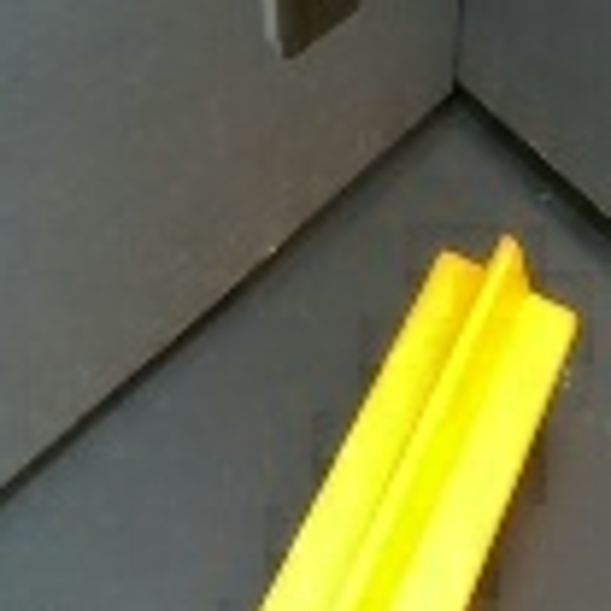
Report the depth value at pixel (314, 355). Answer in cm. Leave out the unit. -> 35.6
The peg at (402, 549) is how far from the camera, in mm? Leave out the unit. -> 266
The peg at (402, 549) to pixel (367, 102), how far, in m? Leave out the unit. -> 0.171
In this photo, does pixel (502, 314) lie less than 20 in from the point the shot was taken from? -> yep
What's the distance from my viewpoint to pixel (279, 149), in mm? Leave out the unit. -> 374
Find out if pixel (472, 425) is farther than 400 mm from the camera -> nope
